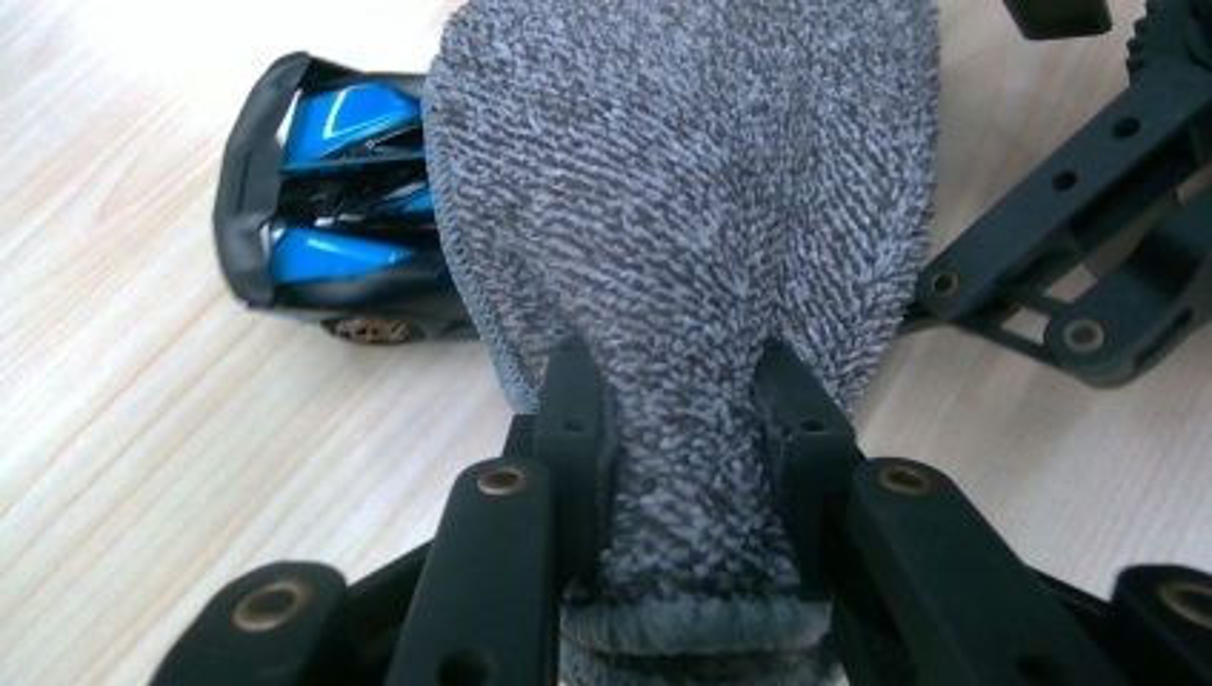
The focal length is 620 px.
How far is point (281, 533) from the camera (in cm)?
15.1
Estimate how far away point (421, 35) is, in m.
0.197
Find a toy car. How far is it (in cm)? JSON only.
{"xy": [327, 230], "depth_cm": 14.5}
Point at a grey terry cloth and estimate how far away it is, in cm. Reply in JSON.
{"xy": [678, 144], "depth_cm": 9.7}
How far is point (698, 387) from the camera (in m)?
0.086
